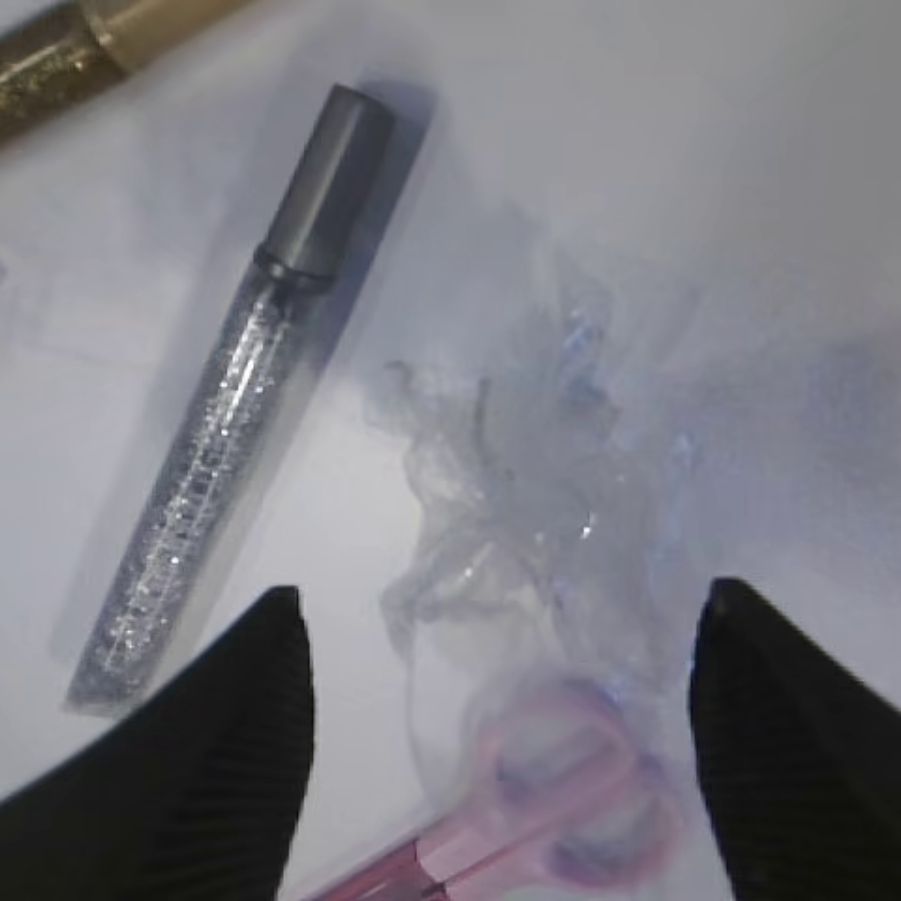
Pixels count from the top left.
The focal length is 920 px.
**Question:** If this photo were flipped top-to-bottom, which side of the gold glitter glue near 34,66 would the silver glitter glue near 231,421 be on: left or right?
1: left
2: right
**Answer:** 2

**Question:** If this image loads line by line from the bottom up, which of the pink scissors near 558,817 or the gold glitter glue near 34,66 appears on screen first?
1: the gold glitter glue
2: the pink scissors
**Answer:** 2

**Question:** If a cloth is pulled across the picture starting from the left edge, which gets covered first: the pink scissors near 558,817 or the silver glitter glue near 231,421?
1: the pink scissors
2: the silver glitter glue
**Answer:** 2

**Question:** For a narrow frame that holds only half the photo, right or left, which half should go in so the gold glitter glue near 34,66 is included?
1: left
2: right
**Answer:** 1

